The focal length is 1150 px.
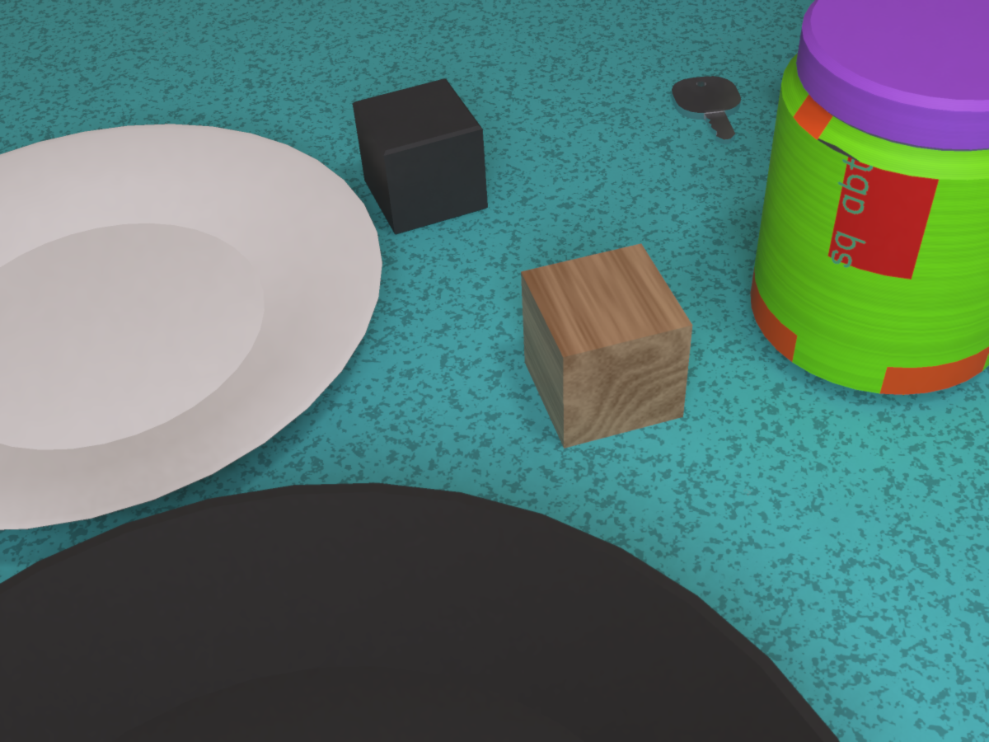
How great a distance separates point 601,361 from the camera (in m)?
0.325

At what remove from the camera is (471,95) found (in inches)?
19.19

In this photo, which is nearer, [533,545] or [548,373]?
[533,545]

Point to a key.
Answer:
[709, 103]

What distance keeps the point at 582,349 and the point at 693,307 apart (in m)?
0.081

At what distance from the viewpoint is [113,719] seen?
0.282m

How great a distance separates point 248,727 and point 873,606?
0.164m

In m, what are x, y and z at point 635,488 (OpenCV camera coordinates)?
(0.041, 0.034, 0.335)

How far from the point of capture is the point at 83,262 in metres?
0.414

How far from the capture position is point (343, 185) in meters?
0.413

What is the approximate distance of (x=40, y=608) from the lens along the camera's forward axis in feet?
0.885

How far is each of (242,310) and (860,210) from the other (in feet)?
0.669

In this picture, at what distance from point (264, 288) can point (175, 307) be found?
31mm

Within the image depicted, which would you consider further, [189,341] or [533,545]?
[189,341]

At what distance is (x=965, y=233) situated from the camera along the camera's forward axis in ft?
0.995

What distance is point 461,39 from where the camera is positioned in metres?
0.520

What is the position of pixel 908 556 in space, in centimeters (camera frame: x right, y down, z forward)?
(11.3, 5.1, 31.3)
